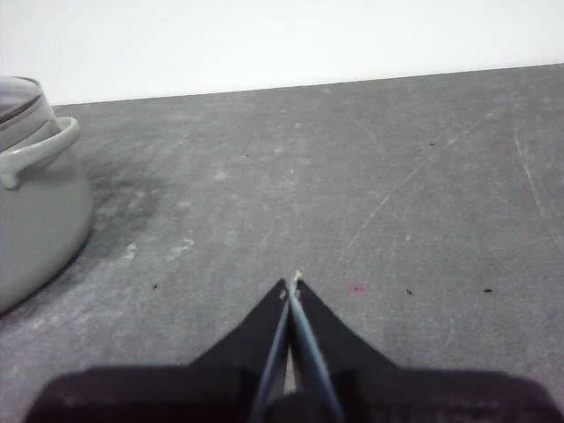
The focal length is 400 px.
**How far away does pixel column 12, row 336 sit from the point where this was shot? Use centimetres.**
29.9 cm

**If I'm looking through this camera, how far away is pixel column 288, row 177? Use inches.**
17.7 in

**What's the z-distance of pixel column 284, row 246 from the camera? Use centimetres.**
34.8 cm

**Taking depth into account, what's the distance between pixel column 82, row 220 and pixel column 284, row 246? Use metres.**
0.178 m

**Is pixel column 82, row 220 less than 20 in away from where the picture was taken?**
Yep

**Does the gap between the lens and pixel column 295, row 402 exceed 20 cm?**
Nope

